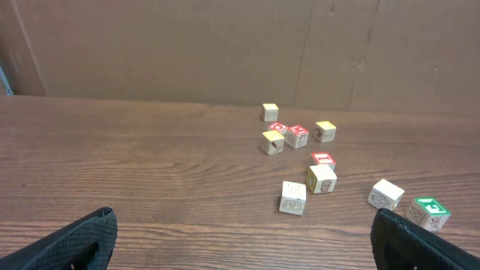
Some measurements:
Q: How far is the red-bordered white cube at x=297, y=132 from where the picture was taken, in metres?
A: 0.447 metres
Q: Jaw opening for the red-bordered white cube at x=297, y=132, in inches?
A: 1.5 inches
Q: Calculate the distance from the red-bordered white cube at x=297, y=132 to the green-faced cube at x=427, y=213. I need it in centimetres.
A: 22.2 centimetres
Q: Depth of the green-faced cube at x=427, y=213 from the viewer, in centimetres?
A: 29.5 centimetres
